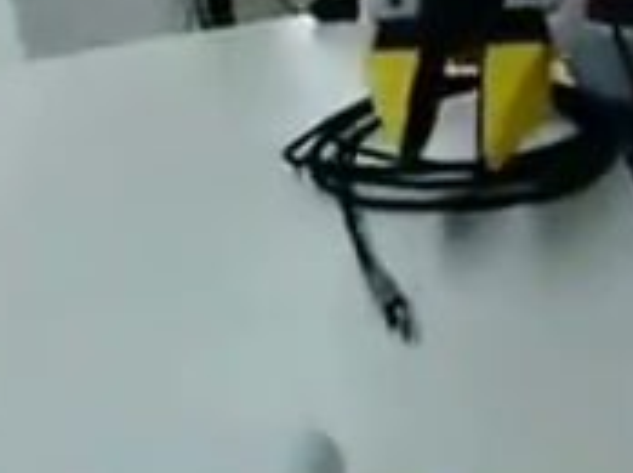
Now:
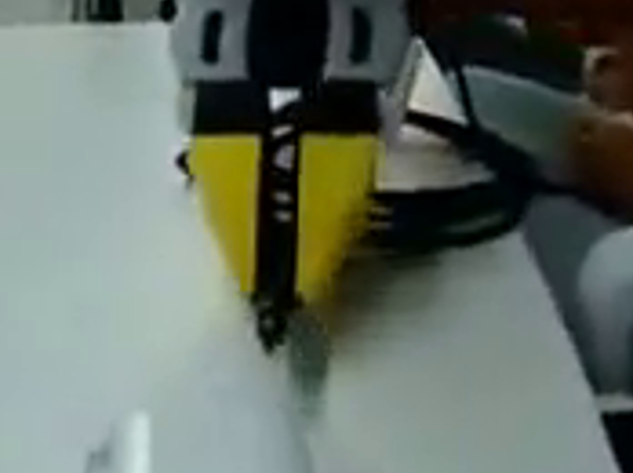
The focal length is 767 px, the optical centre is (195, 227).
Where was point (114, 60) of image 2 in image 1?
[235, 62]
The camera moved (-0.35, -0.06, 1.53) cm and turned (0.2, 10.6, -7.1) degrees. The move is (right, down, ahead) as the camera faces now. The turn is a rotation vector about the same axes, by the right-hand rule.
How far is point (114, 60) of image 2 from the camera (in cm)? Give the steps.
Same point in image 1: (235, 62)
Lens distortion: small
With the camera's turn undone = (235, 62) rotated by (-0.2, -10.6, 7.1) degrees = (113, 61)
Shift in x = 113 - 114 = -1 px, too small to triangulate
Depth ≈ 61.1 cm
